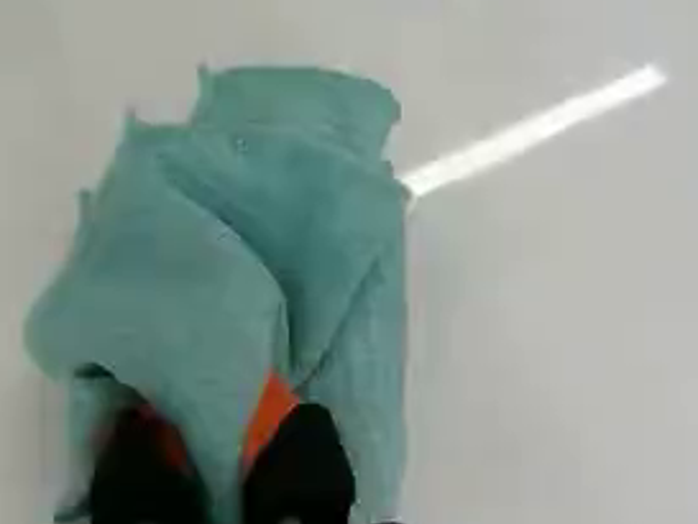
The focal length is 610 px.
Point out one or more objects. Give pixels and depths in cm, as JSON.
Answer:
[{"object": "crumpled pale-green cloth towel", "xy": [262, 249], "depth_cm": 16.1}]

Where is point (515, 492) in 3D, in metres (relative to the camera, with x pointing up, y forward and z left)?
(-0.085, 0.241, -0.060)

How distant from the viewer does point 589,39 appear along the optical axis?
34.2cm

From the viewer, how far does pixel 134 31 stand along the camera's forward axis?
0.297 meters

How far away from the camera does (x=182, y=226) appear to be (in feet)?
0.489

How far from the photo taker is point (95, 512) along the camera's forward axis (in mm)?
114

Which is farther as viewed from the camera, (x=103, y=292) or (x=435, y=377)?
(x=435, y=377)

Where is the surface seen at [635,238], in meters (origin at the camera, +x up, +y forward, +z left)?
(0.010, 0.297, -0.121)

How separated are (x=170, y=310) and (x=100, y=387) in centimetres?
2.5

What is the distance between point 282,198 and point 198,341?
0.048 metres

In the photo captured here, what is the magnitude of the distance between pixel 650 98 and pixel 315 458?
0.279 metres

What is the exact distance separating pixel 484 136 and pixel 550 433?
0.446ft

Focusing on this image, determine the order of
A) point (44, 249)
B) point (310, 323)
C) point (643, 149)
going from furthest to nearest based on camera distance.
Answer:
1. point (643, 149)
2. point (44, 249)
3. point (310, 323)

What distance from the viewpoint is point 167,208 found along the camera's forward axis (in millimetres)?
151

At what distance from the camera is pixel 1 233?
240 mm

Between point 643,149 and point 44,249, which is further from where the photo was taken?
point 643,149

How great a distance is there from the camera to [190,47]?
29.9cm

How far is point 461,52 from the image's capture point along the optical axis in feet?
1.068
